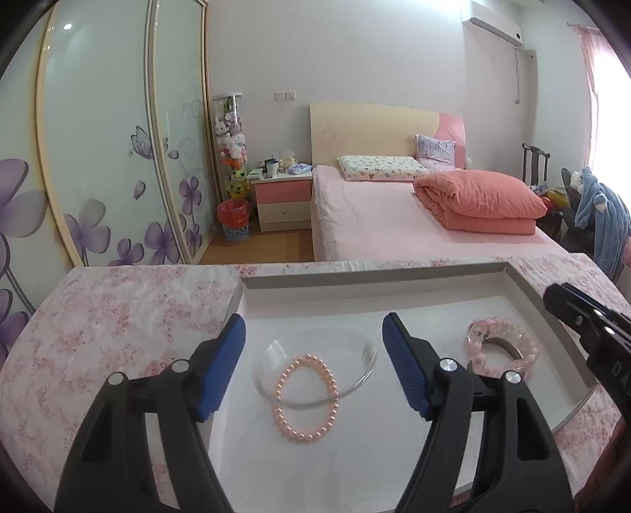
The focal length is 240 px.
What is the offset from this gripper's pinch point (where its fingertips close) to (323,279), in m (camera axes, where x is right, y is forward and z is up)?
(0.009, 0.109, 0.012)

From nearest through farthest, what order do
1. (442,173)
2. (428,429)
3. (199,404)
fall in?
(199,404), (428,429), (442,173)

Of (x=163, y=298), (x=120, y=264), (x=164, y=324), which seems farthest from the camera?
(x=120, y=264)

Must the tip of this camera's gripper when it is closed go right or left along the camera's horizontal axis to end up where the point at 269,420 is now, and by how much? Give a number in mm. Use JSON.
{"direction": "left", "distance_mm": 33}

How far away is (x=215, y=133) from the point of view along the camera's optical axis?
1.73 m

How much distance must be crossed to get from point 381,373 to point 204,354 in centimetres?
14.6

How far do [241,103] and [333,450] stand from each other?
2.24m

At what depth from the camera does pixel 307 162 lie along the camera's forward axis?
2035 mm

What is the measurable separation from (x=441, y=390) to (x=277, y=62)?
7.454ft

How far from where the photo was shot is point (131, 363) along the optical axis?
173 millimetres

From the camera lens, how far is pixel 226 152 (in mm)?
1763

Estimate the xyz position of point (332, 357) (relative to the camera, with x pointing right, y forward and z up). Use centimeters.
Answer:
(1.5, 19.2, -8.4)

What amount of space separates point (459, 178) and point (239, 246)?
5.171 feet

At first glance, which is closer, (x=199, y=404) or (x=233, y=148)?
(x=199, y=404)

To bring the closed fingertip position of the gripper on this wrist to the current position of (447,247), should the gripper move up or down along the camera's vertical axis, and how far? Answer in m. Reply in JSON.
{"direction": "up", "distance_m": 0.076}

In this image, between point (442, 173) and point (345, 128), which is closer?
point (442, 173)

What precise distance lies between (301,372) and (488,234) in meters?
1.24

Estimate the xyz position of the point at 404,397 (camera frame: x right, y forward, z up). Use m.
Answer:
(0.069, 0.154, -0.108)

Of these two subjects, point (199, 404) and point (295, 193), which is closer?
point (199, 404)

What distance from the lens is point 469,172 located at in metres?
1.10

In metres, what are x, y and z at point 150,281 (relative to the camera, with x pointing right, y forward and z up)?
(-0.234, 0.286, -0.034)

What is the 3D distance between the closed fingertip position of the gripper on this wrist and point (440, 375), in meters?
0.08

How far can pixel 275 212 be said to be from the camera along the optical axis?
1.90 m

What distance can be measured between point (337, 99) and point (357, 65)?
382 mm

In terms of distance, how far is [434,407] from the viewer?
0.06 meters

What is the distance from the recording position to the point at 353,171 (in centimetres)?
160.1

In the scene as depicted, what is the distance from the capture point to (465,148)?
1.96 m
